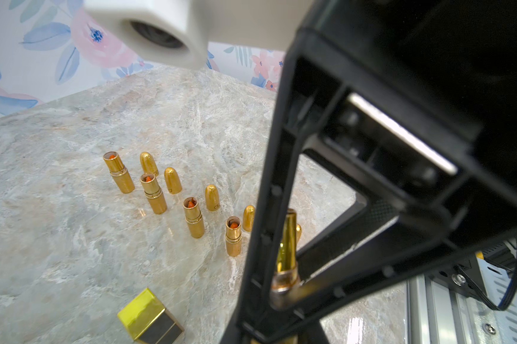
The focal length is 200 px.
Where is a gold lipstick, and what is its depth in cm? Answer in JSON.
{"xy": [118, 171], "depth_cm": 27.0}
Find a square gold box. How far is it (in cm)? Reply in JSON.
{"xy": [152, 326], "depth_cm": 14.2}
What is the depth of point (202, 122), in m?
0.436
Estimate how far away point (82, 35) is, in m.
0.438
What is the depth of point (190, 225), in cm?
24.6
